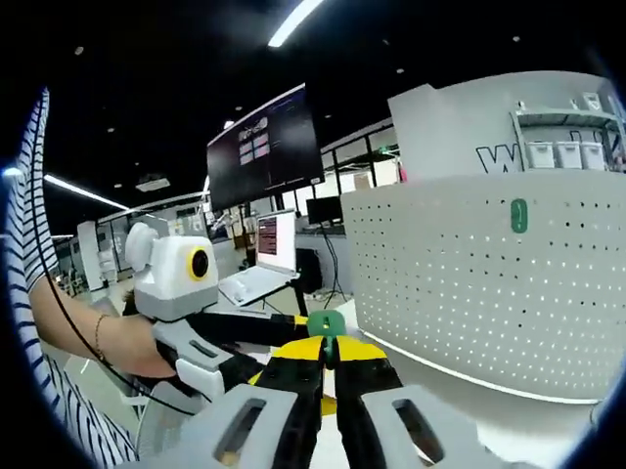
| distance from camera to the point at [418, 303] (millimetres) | 355 |
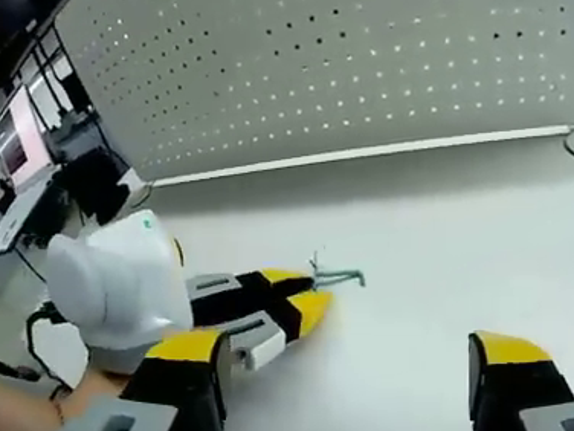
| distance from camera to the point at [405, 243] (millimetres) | 270 |
